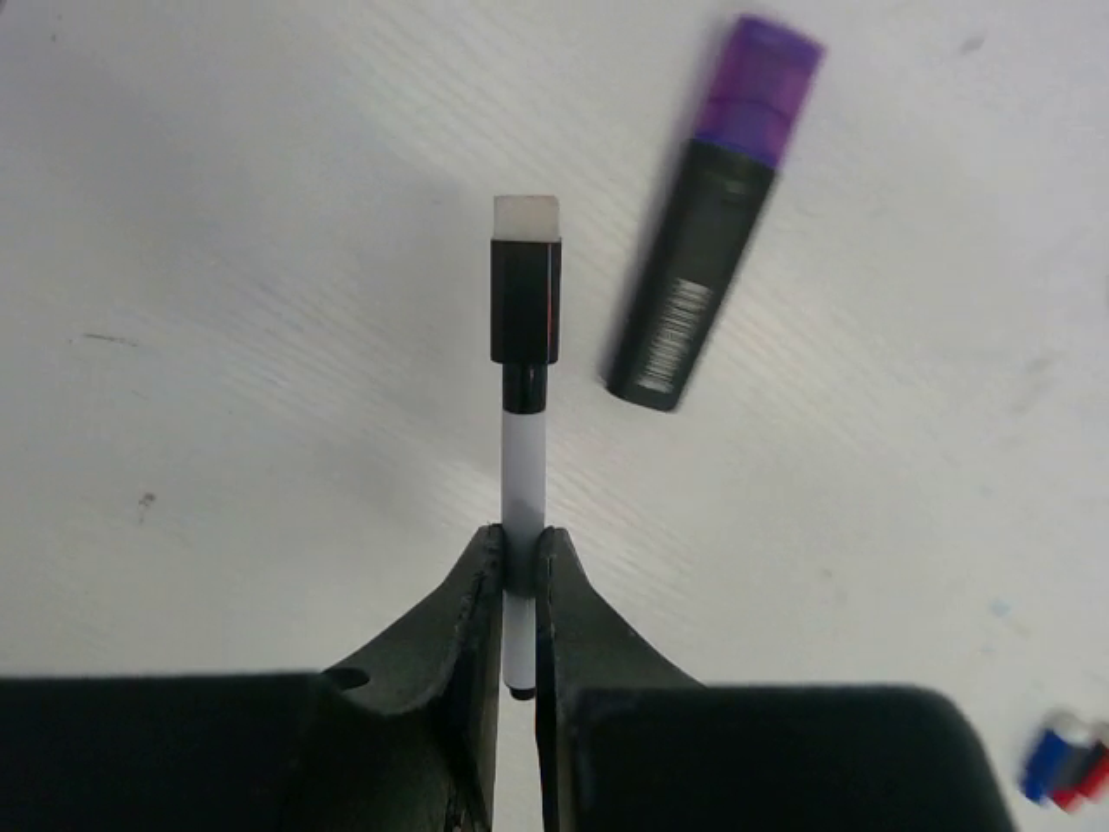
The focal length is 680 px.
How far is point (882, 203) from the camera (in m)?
0.195
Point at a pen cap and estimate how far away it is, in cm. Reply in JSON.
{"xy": [768, 65], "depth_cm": 17.0}
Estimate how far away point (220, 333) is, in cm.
18.8
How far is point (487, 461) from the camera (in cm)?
21.0
